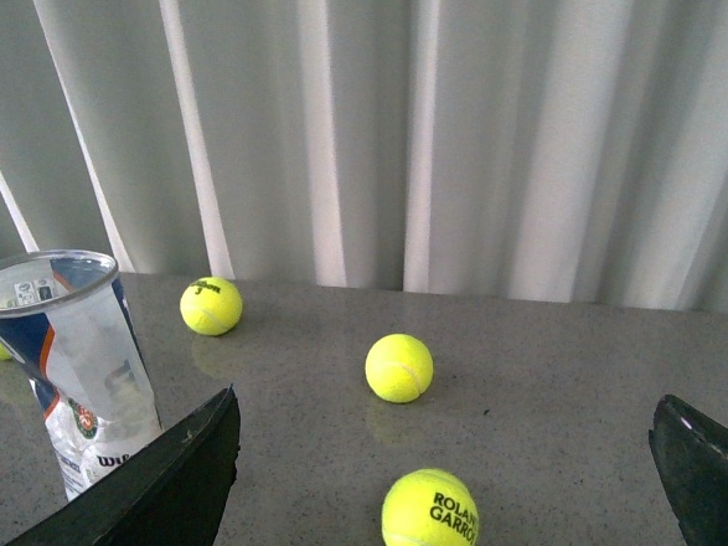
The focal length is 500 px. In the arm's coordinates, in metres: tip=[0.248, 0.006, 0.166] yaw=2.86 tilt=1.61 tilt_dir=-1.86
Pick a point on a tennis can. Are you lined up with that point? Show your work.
Tennis can: pixel (76, 362)
Going straight down, the gripper lands: below the image
Offset right in the image ≈ -0.182 m
Offset up in the image ≈ 0.136 m
Image right, in the arm's axes = (cos(yaw), sin(yaw)) = (cos(2.86), sin(2.86)) = (-0.961, 0.278)
Image up, in the arm's axes = (-sin(yaw), cos(yaw)) = (-0.278, -0.961)
Move = offset right · image right + offset up · image up = -0.182 · (-0.961, 0.278) + 0.136 · (-0.278, -0.961) = (0.137, -0.181) m
New position = tip + move = (0.248, 0.006) + (0.137, -0.181) = (0.385, -0.175) m
Length of the move = √(0.137² + (-0.181)²) = 0.227 m
Lined up (within 0.02 m)? 0.227 ≥ 0.02, so no
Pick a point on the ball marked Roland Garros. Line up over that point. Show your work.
Ball marked Roland Garros: pixel (430, 520)
Going straight down, the gripper lands: below the image
Offset right in the image ≈ 0.009 m
Offset up in the image ≈ 0.130 m
Image right, in the arm's axes = (cos(yaw), sin(yaw)) = (cos(2.86), sin(2.86)) = (-0.961, 0.278)
Image up, in the arm's axes = (-sin(yaw), cos(yaw)) = (-0.278, -0.961)
Move = offset right · image right + offset up · image up = 0.009 · (-0.961, 0.278) + 0.130 · (-0.278, -0.961) = (-0.045, -0.122) m
New position = tip + move = (0.248, 0.006) + (-0.045, -0.122) = (0.203, -0.116) m
Length of the move = √((-0.045)² + (-0.122)²) = 0.130 m
Lined up before moving (within 0.02 m)? 0.130 ≥ 0.02, so no
